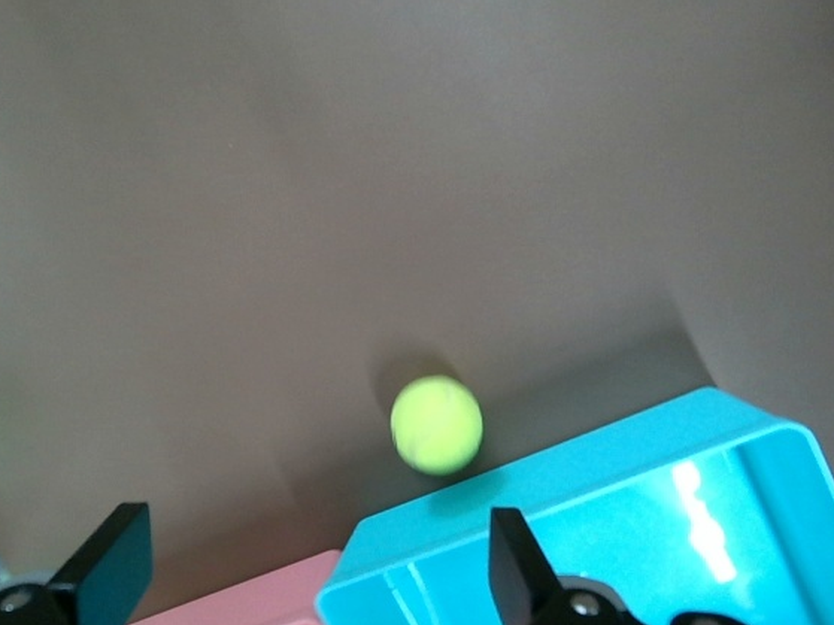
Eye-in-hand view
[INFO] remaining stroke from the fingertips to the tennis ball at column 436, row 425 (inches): 10
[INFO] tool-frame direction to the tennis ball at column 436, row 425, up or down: down
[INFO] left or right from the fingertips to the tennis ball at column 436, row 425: right
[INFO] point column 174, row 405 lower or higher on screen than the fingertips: higher
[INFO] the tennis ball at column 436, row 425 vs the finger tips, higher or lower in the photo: higher
